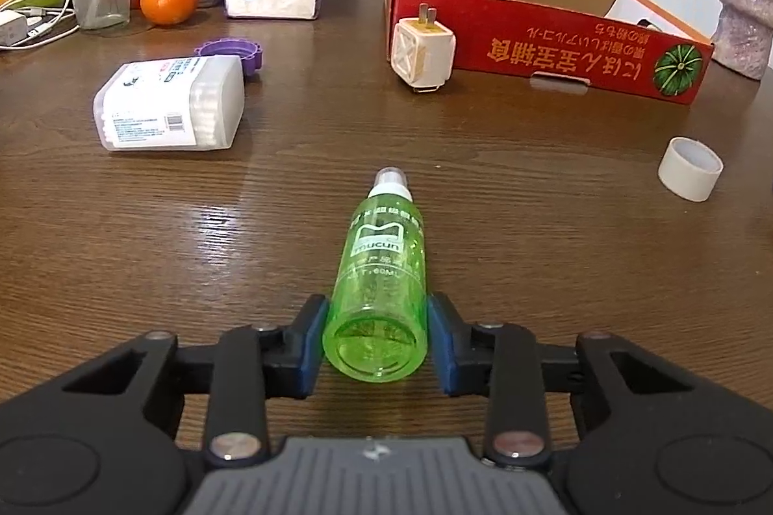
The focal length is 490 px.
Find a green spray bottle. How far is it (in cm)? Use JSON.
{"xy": [375, 334], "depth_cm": 13.3}
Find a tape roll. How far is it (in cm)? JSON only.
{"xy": [690, 169], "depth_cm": 28.0}
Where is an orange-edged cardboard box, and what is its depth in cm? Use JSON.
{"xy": [516, 20], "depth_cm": 38.4}
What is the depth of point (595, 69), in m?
0.411
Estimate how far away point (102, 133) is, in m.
0.257
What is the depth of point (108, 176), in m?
0.254
